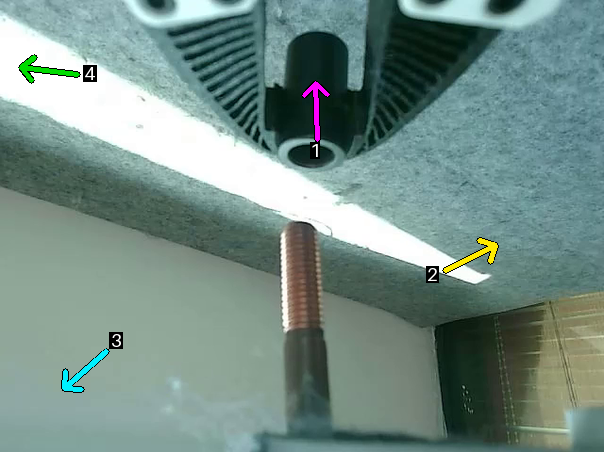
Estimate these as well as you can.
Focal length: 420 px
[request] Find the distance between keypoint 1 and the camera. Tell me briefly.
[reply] Roughly 11.5 cm.
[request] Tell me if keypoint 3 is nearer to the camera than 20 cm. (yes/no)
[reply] No.
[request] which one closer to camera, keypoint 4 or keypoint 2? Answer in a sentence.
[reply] Keypoint 4 is closer to the camera.
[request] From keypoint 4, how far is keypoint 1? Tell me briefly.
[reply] Around 25.6 cm, point to point.
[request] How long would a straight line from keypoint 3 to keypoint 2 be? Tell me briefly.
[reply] Estimated: 45.8 cm.
